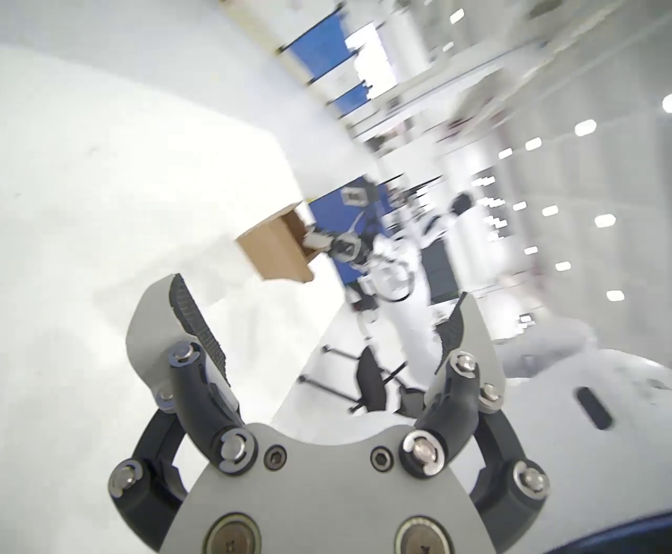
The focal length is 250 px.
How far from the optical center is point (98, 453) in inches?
8.40

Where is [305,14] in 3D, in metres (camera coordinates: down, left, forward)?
(-3.818, 0.312, 3.308)

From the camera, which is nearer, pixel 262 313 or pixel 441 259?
pixel 262 313

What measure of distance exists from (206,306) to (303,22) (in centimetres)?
491.4

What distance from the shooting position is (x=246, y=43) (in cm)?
281.1

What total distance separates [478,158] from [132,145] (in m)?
7.31

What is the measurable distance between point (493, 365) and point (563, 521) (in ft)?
1.20

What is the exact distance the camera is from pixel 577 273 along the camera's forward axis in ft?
17.08

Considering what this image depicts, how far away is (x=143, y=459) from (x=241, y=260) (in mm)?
440

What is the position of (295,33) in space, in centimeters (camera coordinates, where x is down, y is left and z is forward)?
(-376.4, 47.3, 356.3)

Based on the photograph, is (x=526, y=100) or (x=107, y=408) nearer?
(x=107, y=408)

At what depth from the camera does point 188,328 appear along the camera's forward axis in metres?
0.09

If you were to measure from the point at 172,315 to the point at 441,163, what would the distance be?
24.160ft

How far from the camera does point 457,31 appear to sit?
15.279ft

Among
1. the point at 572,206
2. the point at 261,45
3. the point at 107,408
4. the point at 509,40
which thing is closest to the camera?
the point at 107,408

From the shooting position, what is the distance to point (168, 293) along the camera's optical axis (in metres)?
0.09

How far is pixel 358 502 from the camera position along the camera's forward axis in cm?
5.1

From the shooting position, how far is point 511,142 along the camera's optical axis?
5709 mm

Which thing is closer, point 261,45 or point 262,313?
point 262,313

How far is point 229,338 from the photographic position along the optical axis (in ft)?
1.31

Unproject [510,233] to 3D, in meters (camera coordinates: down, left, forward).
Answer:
(-1.234, -4.462, 5.956)

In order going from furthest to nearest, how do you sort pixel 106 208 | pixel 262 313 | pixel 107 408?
pixel 262 313
pixel 106 208
pixel 107 408

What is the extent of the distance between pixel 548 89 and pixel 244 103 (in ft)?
18.07
